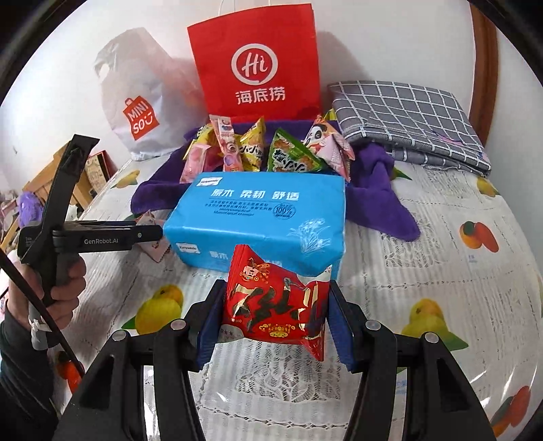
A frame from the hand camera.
Check whether the distance from the camera to pixel column 306, row 293 is below 5cm. Return JSON. -> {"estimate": false}
quick q: pixel column 296, row 340 under 5cm from the cam? Return JSON. -> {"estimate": false}
Do you think pixel column 224, row 62 or pixel column 400, row 373 is closer to the camera? Return JSON. -> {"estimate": "pixel column 400, row 373"}
Estimate the distance that separates pixel column 251, row 64 and pixel column 296, row 340. I need it in centimetres. Return JSON. -> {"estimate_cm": 39.1}
distance pixel column 218, row 398 and pixel column 306, row 293
I need it in centimetres. Return JSON. -> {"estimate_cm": 11.2}
How far away does pixel column 218, row 398 sit from the point where this was shot in centimetres? Return JSON. -> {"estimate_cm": 11.3}
